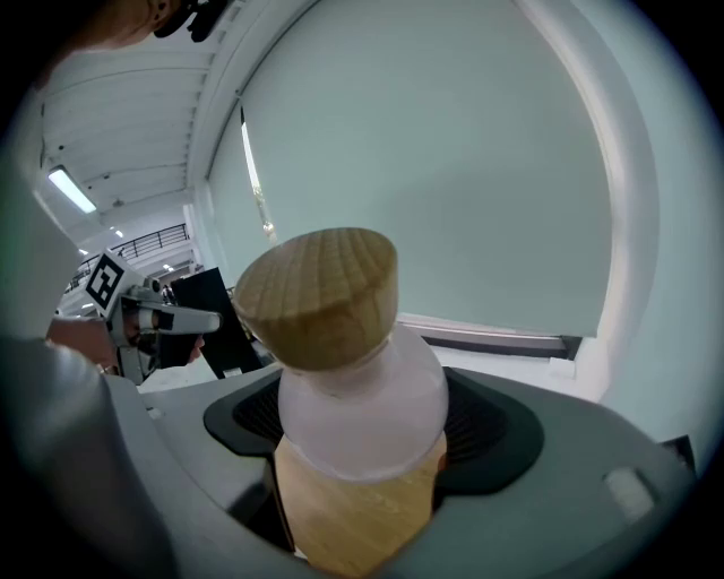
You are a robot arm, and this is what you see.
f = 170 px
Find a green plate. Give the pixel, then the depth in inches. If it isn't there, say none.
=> none
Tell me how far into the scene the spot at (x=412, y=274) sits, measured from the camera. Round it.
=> 24 inches
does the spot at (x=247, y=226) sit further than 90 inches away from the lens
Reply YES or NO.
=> NO
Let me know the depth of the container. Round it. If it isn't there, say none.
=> 2 inches
